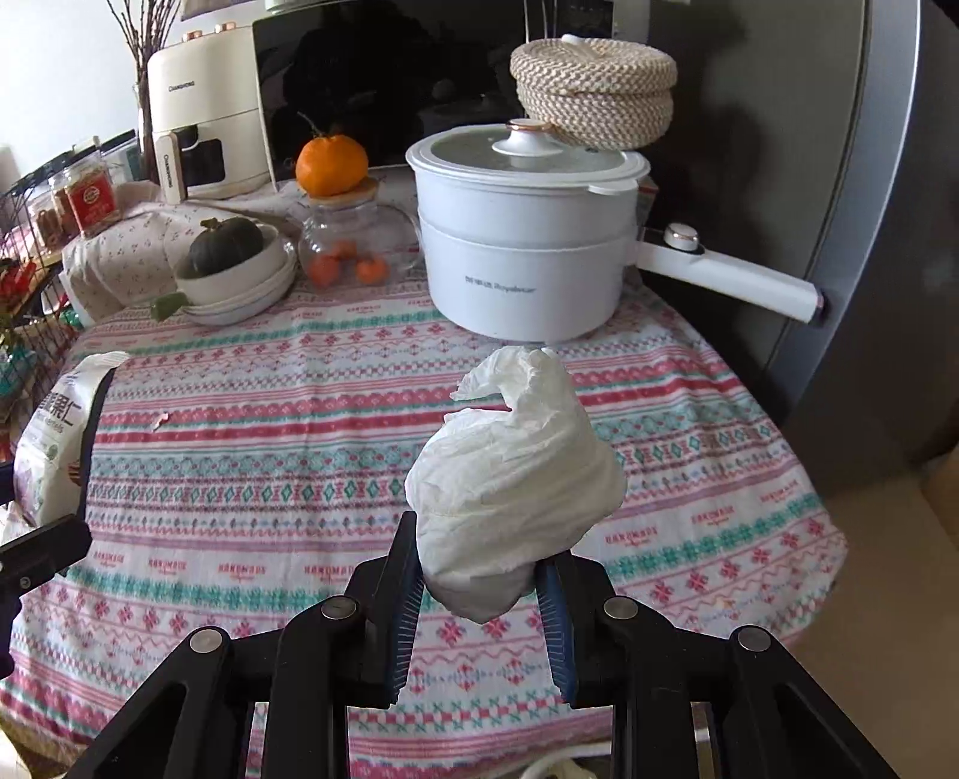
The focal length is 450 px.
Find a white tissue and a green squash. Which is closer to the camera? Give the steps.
White tissue: pixel (504, 491), depth ≈ 8.2 cm
Green squash: pixel (231, 241), depth ≈ 45.6 cm
Compare the depths: 8.2 < 45.6
Answer: white tissue
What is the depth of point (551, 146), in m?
0.372
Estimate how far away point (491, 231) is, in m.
0.354
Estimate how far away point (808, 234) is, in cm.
36.7
